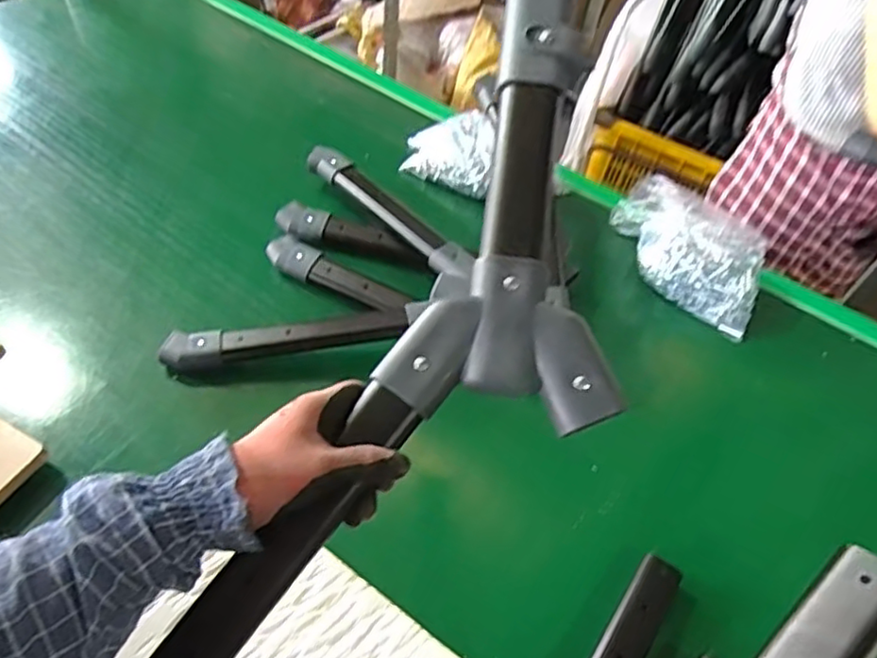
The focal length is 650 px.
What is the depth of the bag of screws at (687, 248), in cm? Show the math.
Opposite edges: (613, 208), (755, 299)
Physical size ~ 25.9 cm
Size in pixels = sqrt((755 - 613)**2 + (299 - 208)**2) = 169 px
Depth = focal length * physical size / size in pixels = 650 * 25.9 / 169 = 99.6 cm
